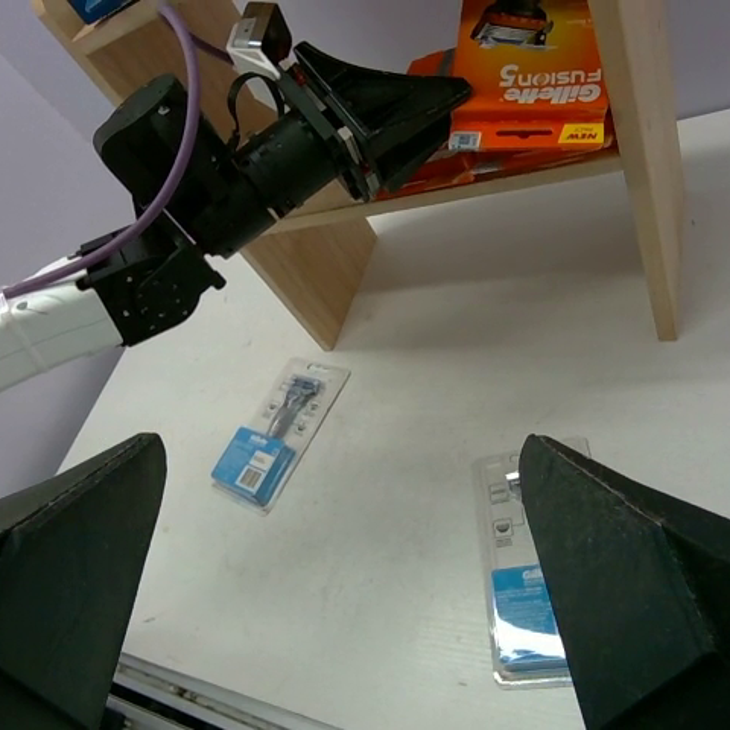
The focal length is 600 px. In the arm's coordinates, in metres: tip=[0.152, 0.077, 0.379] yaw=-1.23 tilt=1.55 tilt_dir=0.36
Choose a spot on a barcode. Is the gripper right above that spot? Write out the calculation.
Barcode: at (461, 140)
Going straight down, the gripper lands at: (614, 694)
Gap right in the picture ~ 0.026 m (measured in the arm's xy plane; from this camera angle, the point appears left of the landing spot)
Gap up in the picture ~ 0.298 m
Picture right, in the arm's axes = (cos(yaw), sin(yaw)) = (cos(-1.23), sin(-1.23)) = (0.334, -0.942)
Picture up, in the arm's axes = (-sin(yaw), cos(yaw)) = (0.942, 0.334)
Move = gap right * picture right + gap up * picture up = 0.026 * (0.334, -0.942) + 0.298 * (0.942, 0.334) = (0.289, 0.075) m
New position = tip + move = (0.152, 0.077) + (0.289, 0.075) = (0.441, 0.152) m
Distance to move = sqrt(0.289**2 + 0.075**2) = 0.299 m
Lined up (within 0.02 m)? 0.299 >= 0.02, so no
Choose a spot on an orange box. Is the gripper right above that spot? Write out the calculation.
Orange box: at (525, 53)
Going straight down, the gripper lands at: (614, 694)
Gap right in the picture ~ 0.082 m (measured in the arm's xy plane; from this camera angle, the point appears left of the landing spot)
Gap up in the picture ~ 0.331 m
Picture right, in the arm's axes = (cos(yaw), sin(yaw)) = (cos(-1.23), sin(-1.23)) = (0.334, -0.942)
Picture up, in the arm's axes = (-sin(yaw), cos(yaw)) = (0.942, 0.334)
Move = gap right * picture right + gap up * picture up = 0.082 * (0.334, -0.942) + 0.331 * (0.942, 0.334) = (0.339, 0.033) m
New position = tip + move = (0.152, 0.077) + (0.339, 0.033) = (0.491, 0.110) m
Distance to move = sqrt(0.339**2 + 0.033**2) = 0.341 m
Lined up (within 0.02 m)? 0.341 >= 0.02, so no
